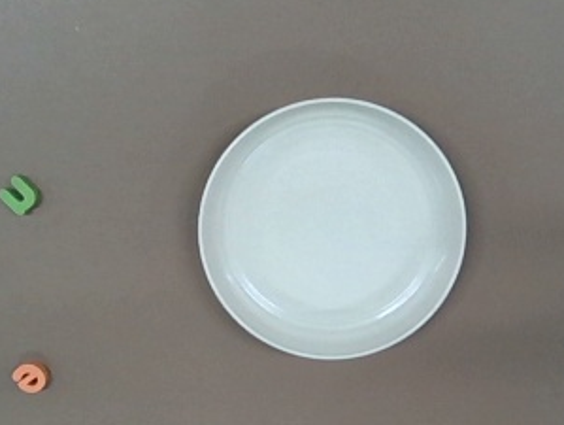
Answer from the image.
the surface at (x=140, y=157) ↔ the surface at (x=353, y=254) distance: 0.18 metres.
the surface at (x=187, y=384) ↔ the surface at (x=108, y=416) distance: 0.07 metres.
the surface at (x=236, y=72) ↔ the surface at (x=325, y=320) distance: 0.20 metres.
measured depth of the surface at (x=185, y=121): 0.55 metres.
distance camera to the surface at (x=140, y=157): 0.56 metres.
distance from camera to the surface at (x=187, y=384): 0.60 metres.
